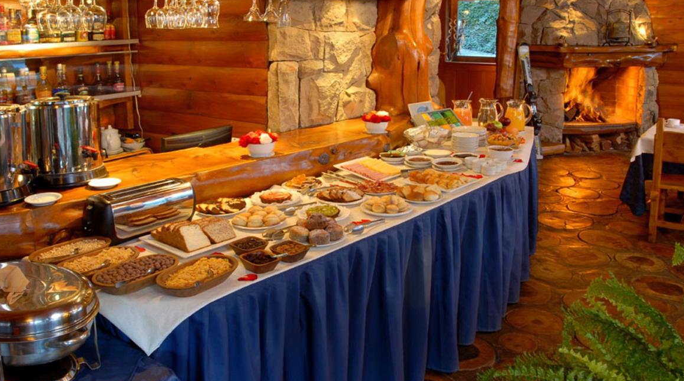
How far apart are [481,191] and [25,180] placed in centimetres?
222

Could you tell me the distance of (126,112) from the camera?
5.29 m

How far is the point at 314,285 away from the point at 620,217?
4.30 metres

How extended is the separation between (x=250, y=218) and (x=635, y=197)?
13.1 feet

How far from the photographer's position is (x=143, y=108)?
17.1 ft

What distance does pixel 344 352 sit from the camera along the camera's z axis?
2582 mm

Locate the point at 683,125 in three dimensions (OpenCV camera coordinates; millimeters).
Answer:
(2981, -568, 5806)

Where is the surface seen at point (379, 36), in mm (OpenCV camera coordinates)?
(285, -1163, 5000)

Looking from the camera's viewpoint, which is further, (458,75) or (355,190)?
(458,75)

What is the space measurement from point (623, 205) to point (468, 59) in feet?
14.1

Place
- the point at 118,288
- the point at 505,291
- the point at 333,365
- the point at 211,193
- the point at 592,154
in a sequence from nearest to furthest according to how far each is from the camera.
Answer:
the point at 118,288 → the point at 333,365 → the point at 211,193 → the point at 505,291 → the point at 592,154

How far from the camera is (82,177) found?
2.79 m

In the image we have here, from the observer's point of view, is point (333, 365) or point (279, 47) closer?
point (333, 365)

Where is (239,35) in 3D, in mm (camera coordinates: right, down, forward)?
(-653, -988, 4183)

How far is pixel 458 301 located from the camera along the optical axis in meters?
3.43

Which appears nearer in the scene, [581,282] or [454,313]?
[454,313]

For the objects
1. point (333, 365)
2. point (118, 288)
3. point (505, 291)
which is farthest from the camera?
point (505, 291)

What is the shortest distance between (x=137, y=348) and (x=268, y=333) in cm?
44

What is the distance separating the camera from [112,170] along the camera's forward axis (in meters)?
3.13

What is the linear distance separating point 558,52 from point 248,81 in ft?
17.8

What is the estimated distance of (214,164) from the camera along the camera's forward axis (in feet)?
10.7

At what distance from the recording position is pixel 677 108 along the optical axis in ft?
30.2

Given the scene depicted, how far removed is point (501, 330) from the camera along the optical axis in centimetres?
375
